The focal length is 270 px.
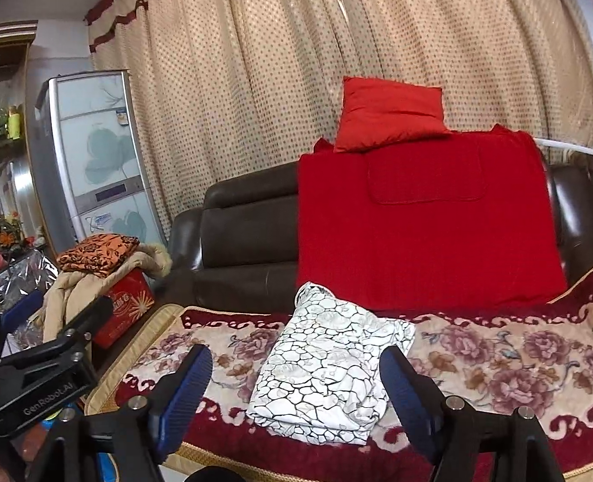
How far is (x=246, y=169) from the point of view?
1235 mm

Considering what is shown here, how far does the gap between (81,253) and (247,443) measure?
80.3cm

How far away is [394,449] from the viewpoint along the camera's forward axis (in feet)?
1.034

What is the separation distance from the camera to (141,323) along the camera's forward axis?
85.0 centimetres

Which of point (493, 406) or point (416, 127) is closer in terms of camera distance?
point (493, 406)

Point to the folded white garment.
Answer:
(332, 367)

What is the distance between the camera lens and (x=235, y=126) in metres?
1.174

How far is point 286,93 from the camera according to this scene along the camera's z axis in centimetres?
105.7

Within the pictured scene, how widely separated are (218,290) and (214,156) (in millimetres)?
666

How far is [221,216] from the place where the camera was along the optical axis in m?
1.111

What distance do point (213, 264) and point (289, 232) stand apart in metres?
0.388

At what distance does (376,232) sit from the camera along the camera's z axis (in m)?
0.820

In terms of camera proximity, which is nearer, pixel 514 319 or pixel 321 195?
pixel 514 319

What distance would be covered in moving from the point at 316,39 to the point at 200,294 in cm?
119.9

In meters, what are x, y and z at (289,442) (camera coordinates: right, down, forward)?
(-0.011, 0.354, 0.381)

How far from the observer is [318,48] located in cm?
94.6

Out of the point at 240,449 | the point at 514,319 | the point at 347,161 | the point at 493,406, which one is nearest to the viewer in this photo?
the point at 493,406

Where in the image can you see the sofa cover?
(529, 359)

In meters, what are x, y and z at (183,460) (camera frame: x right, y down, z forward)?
(-0.252, 0.477, 0.410)
